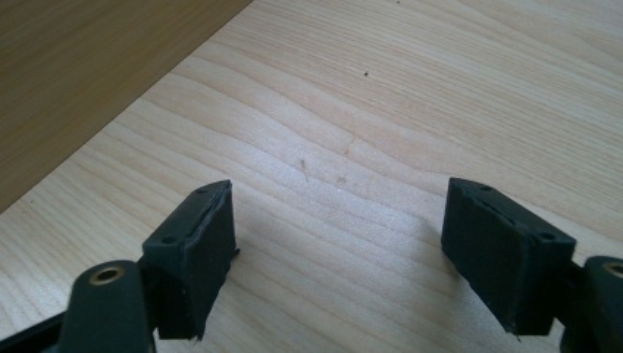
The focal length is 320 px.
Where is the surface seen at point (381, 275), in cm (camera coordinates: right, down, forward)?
(2.2, 3.1, 10.1)

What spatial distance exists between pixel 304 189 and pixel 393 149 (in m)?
0.039

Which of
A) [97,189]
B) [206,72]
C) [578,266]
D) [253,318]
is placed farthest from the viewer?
[206,72]

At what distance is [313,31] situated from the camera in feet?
0.527

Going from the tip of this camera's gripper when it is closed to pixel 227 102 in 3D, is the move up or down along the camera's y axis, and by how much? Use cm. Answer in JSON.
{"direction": "up", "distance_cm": 3.8}

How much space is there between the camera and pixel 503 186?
0.384 ft

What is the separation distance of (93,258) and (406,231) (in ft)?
0.340

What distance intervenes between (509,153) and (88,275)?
0.138 metres

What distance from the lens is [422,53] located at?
0.152 meters

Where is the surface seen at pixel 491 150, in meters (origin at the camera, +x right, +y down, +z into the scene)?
(0.071, -0.010, 0.125)

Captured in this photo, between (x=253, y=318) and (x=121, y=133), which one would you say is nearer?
(x=253, y=318)

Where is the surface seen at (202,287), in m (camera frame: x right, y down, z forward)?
(-0.023, 0.023, 0.067)

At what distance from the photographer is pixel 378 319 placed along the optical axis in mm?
95

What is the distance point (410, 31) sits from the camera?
0.160 meters

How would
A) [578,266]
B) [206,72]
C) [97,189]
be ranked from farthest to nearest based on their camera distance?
[206,72] > [97,189] > [578,266]

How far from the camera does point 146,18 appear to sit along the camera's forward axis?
0.126m

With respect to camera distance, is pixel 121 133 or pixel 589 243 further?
pixel 121 133

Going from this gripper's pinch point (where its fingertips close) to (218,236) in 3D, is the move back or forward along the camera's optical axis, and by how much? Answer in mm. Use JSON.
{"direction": "back", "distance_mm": 36}

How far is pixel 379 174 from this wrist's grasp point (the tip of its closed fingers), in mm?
20

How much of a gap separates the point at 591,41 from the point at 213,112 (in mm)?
184

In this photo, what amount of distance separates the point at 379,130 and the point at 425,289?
6.2 centimetres

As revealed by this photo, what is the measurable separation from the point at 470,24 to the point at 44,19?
0.587 feet

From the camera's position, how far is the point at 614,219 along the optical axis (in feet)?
0.363

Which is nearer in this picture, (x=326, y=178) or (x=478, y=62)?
(x=326, y=178)

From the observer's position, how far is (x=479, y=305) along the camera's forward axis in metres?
0.097

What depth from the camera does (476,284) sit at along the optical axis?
76 mm

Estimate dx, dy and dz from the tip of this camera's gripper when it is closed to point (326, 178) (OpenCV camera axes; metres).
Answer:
(-0.003, -0.006, 0.006)
